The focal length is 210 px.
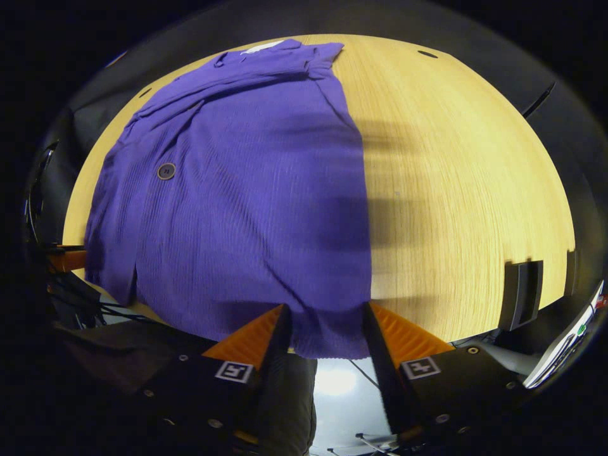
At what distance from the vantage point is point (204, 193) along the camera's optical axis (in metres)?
0.15

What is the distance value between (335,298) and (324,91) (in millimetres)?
235

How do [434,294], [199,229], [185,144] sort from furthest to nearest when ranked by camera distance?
1. [185,144]
2. [199,229]
3. [434,294]

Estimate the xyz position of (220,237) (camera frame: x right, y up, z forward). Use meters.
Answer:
(-0.064, -0.008, 0.145)

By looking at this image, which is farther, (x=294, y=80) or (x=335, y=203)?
(x=294, y=80)

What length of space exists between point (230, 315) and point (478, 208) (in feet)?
0.78

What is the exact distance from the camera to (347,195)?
0.485 feet

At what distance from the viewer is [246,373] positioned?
0.06 meters

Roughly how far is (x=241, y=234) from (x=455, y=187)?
0.19 metres

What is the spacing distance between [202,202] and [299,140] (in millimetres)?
100

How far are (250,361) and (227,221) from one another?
11.0 cm

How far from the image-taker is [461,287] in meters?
0.12

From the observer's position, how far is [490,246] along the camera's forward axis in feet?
0.41

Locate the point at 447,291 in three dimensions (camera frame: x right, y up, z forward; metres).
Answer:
(0.111, -0.056, 0.123)

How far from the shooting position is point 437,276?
12.7 centimetres

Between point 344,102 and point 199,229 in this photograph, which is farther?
point 344,102

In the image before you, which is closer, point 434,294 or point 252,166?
point 434,294

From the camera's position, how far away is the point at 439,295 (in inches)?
4.86

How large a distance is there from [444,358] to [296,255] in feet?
0.38

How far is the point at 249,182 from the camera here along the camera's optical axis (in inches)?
6.06

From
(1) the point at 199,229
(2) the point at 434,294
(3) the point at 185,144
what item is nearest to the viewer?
(2) the point at 434,294

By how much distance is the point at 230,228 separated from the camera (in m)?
0.15

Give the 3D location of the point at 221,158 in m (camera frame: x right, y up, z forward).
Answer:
(-0.075, 0.071, 0.162)
